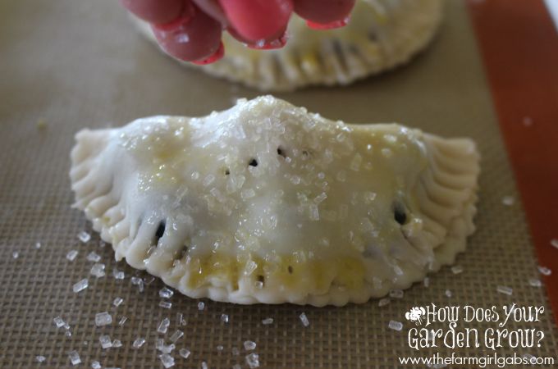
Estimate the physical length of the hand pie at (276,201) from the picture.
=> About 11.2 centimetres
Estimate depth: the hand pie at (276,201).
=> About 22.5 centimetres
